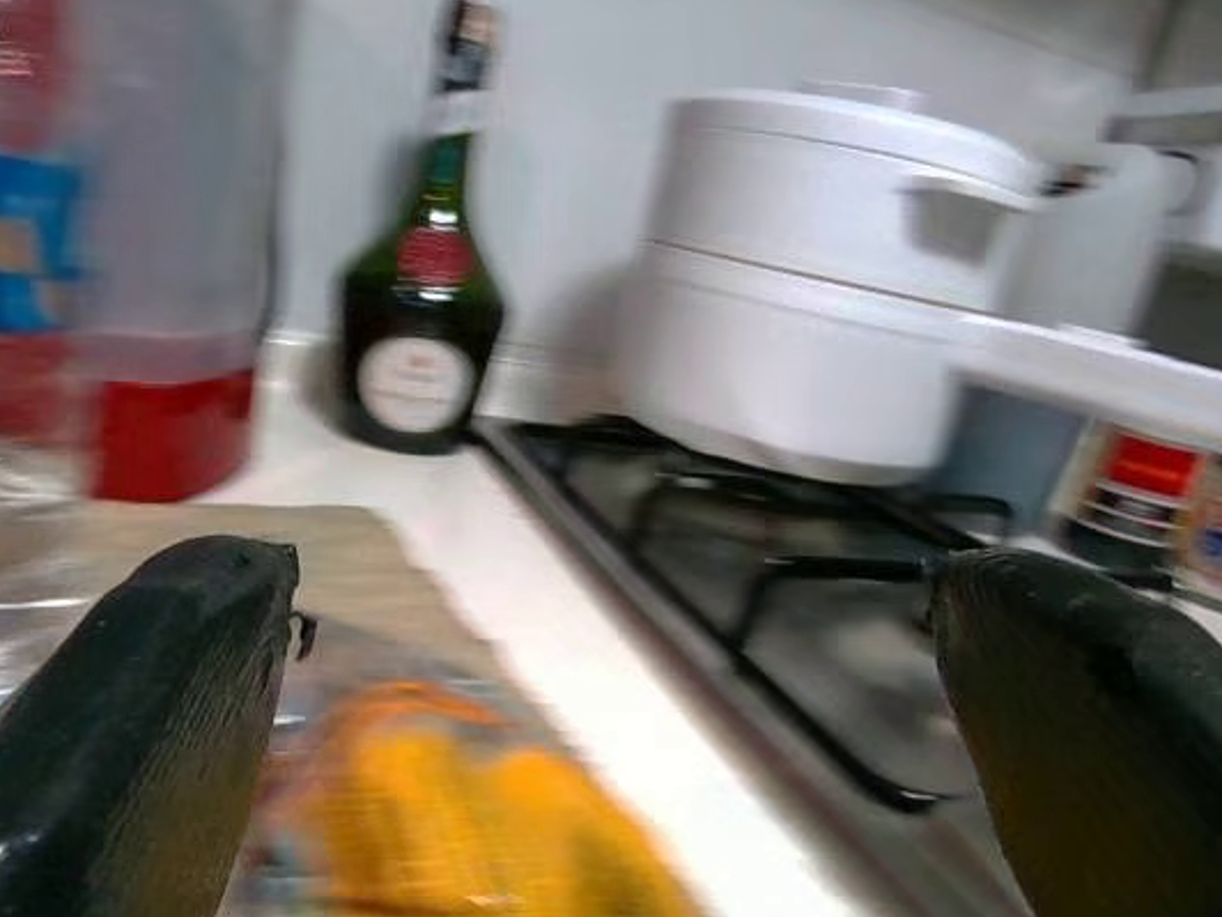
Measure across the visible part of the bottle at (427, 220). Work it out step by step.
True size ≈ 20.8 cm
Opposite edges: (414, 451), (436, 75)
Size in the image = √((436 - 414)² + (451 - 75)²) = 377 px
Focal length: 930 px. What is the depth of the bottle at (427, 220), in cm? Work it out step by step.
Distance = focal length · true size / size in the image = 930 · 20.8 / 377 = 51.3 cm
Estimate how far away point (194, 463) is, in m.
0.408
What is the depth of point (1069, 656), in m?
0.075
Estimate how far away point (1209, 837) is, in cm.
6.0
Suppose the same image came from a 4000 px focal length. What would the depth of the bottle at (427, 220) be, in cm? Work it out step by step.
Distance = focal length · true size / size in the image = 4000 · 20.8 / 377 = 220.7 cm
